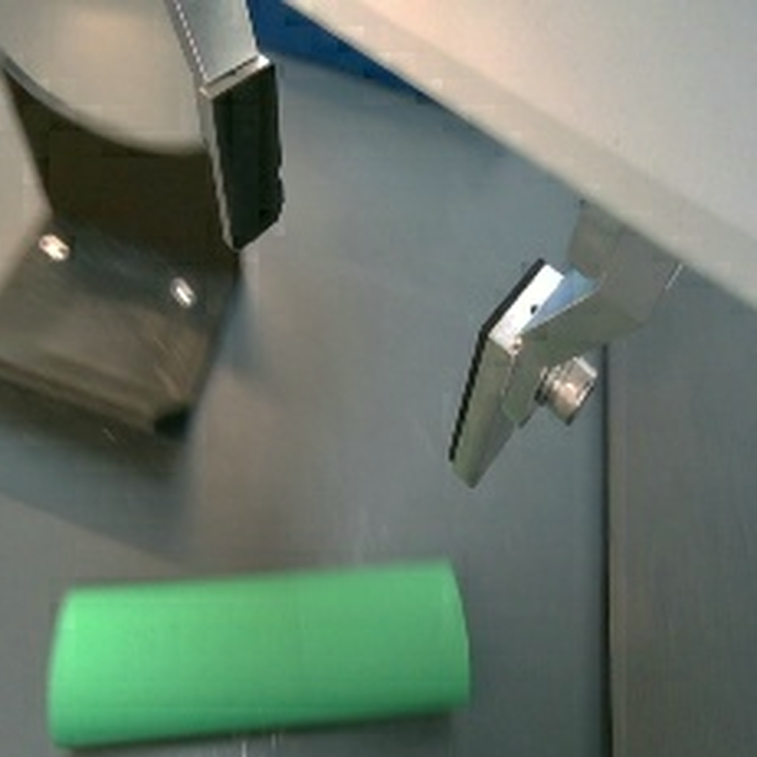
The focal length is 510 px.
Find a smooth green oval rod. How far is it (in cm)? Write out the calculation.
Location: (371, 643)
Opposite edges: (51, 670), (462, 632)
Size in the image = √((462 − 51)² + (670 − 632)²) = 413 px
Physical size ≈ 14.8 cm
Distance from the camera = focal length × physical size ÷ size in the image = 510 × 14.8 ÷ 413 = 18.3 cm
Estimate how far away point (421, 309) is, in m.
0.30
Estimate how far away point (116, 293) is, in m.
0.28
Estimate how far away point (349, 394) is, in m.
0.27
